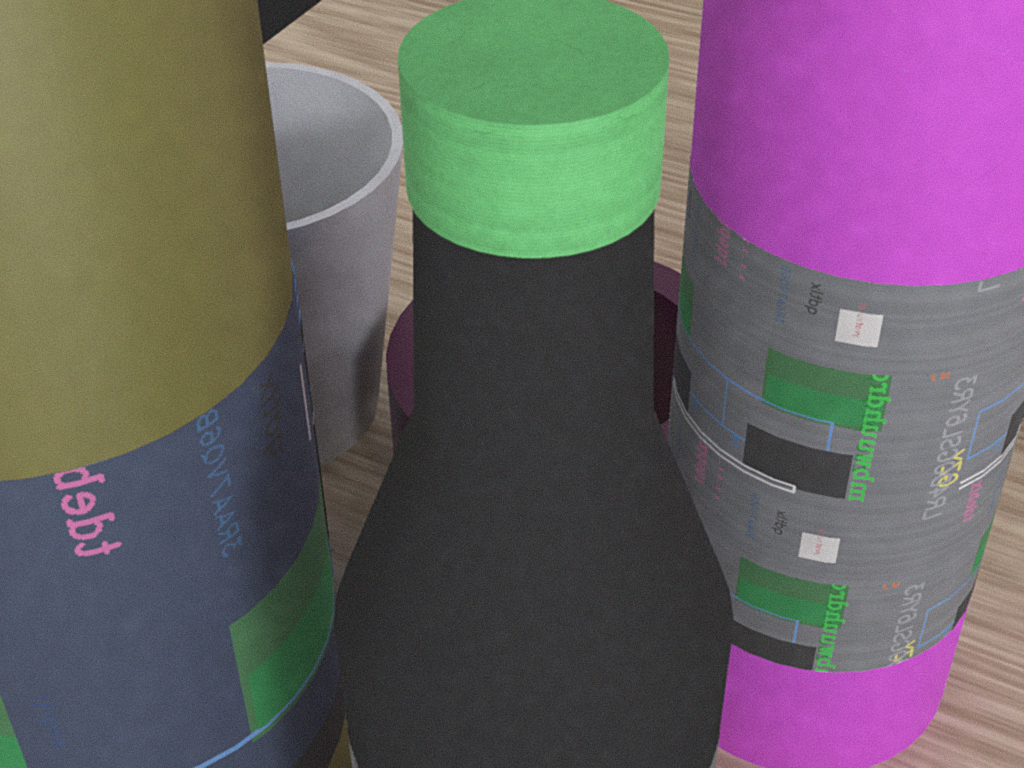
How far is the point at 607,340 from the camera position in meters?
0.18

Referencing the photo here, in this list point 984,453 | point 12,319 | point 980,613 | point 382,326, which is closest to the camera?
point 12,319

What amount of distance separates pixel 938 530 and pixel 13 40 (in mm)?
213

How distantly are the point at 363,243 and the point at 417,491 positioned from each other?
0.692 feet

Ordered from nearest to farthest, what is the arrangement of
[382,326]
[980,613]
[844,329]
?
[844,329] → [980,613] → [382,326]

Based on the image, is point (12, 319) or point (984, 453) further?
point (984, 453)

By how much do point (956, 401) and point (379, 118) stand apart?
0.20m

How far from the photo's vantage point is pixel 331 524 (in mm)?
435

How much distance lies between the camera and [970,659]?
0.40 metres

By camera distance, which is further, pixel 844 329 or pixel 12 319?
pixel 844 329

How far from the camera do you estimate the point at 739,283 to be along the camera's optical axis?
0.29 meters

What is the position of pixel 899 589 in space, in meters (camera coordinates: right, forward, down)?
(0.083, 0.327, 0.044)

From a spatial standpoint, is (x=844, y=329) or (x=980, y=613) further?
(x=980, y=613)

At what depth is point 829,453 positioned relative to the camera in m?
0.30

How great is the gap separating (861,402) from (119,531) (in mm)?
140

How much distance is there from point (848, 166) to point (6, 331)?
13.9 cm

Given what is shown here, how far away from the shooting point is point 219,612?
267mm

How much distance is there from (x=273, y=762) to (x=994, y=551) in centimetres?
22.1

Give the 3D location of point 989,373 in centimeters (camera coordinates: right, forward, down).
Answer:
(9.1, 29.1, -0.2)

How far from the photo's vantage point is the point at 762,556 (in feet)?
1.07

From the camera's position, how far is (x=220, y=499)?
0.831 ft

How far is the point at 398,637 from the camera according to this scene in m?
0.21

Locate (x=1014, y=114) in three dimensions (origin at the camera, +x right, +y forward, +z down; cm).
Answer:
(8.3, 25.0, -4.4)
